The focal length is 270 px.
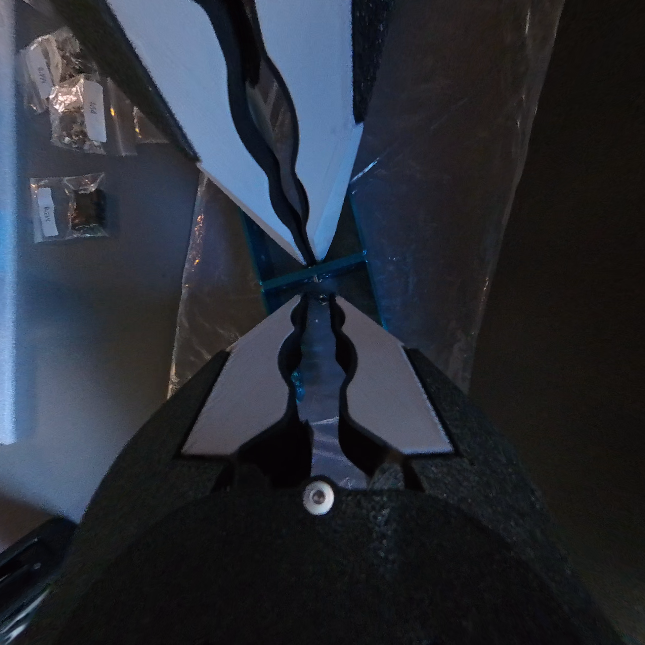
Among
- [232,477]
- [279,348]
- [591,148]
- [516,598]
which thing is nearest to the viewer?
[516,598]

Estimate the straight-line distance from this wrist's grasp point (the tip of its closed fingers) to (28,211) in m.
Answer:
0.210

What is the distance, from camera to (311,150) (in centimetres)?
9.2

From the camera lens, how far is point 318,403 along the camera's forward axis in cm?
16.2

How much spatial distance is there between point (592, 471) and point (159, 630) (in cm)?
19.7

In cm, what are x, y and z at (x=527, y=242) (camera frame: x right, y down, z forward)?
(10.5, -4.1, 13.8)

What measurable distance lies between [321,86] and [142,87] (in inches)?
2.09

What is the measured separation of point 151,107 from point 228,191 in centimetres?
3.1

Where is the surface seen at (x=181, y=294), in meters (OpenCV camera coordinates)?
(-0.089, -0.018, 0.171)

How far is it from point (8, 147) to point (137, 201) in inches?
4.01

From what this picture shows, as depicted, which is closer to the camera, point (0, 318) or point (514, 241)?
point (514, 241)

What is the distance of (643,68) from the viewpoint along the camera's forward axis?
0.412ft

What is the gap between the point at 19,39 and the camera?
0.174 m

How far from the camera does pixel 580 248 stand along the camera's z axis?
135mm

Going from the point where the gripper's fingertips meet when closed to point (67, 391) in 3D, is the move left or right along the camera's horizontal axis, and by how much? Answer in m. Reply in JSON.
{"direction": "left", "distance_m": 0.178}

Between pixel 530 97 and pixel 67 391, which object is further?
pixel 67 391

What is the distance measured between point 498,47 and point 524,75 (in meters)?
0.019

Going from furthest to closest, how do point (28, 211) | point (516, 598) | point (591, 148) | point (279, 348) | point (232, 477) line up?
1. point (28, 211)
2. point (591, 148)
3. point (279, 348)
4. point (232, 477)
5. point (516, 598)

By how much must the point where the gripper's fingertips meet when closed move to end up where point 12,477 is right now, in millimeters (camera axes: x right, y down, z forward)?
(-231, 130, 49)

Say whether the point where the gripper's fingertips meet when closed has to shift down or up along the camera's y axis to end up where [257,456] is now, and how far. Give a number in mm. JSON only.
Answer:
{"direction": "down", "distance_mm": 47}

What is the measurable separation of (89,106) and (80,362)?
160mm

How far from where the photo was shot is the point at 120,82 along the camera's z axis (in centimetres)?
7.9

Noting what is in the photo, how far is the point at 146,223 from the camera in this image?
0.171m

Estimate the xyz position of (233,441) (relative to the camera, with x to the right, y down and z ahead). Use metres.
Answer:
(-0.021, 0.029, 0.065)

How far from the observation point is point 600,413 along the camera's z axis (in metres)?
0.139

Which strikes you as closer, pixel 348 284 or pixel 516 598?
pixel 516 598

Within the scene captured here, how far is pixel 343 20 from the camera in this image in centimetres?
6.9
